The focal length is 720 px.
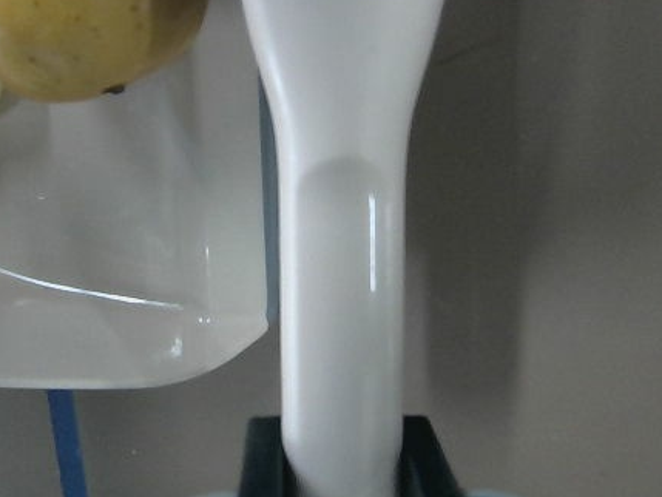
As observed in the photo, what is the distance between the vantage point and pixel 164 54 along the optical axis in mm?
169

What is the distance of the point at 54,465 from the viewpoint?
26.0cm

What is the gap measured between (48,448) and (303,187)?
0.181 metres

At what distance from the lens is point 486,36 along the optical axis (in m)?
0.182

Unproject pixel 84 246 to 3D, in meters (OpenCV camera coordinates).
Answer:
(-0.078, -0.001, 0.223)

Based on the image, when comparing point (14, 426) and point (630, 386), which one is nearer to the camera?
point (630, 386)

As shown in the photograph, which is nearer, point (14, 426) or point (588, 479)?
point (588, 479)

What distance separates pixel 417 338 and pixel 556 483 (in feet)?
0.212

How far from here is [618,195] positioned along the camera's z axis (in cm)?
19.4

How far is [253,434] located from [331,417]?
0.94 inches

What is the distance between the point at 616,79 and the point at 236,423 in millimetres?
155

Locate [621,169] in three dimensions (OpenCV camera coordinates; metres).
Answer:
(0.075, -0.021, 0.191)

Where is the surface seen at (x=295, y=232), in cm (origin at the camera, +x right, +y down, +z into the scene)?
(-0.7, -0.3, 13.1)

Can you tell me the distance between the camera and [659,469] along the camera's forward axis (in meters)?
0.224

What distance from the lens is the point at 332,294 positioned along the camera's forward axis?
131 millimetres

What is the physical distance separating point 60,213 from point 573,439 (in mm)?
171

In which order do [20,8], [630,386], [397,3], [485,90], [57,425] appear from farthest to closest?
[57,425], [630,386], [485,90], [20,8], [397,3]

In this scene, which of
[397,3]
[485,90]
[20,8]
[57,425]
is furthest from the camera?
[57,425]

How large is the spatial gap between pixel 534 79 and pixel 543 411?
100 millimetres

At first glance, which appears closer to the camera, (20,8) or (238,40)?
(20,8)

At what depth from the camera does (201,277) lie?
220mm

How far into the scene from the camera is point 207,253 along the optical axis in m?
0.217

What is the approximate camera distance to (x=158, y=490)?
25.7 centimetres
